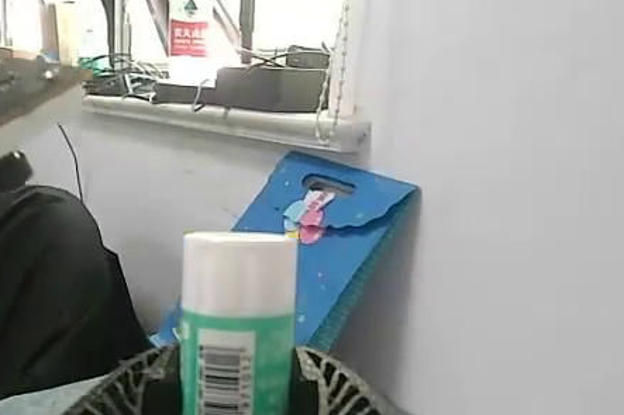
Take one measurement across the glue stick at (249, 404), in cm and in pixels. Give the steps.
Physical size ≈ 2.0 cm
Edges: (182, 402), (287, 406)
Size in pixels = √((287 − 182)² + (406 − 402)²) = 105 px
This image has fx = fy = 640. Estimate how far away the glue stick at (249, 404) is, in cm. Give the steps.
Depth = focal length × physical size / size in pixels = 640 × 2.0 / 105 = 12.2 cm
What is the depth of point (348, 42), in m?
0.64
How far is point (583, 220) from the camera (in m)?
0.47
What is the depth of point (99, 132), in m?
1.12
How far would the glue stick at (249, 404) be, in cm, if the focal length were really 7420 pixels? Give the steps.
Depth = focal length × physical size / size in pixels = 7420 × 2.0 / 105 = 141.3 cm
